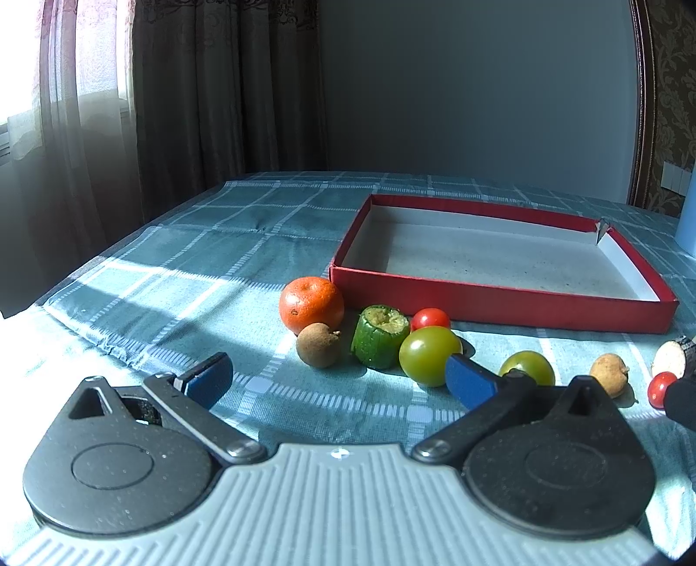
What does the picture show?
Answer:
A gripper faces an orange citrus fruit, a cut green vegetable, red and green tomato-like fruits and some small brown items on a checked cloth, with an empty red-sided box behind them.
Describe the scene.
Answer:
A gripper reaches over a table covered with a blue-green checked cloth, where small fruits and vegetables sit in a loose row. Behind them is a shallow open box with red sides and a pale inside. Curtains hang by a bright window on the left, in front of a plain wall.
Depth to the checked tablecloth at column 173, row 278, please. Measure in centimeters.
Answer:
29.1 centimetres
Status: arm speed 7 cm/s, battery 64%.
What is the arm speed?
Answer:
The arm speed is 7 cm/s.
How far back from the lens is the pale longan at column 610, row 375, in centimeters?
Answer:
13.8 centimetres
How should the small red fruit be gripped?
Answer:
Gently, with light, even pressure.
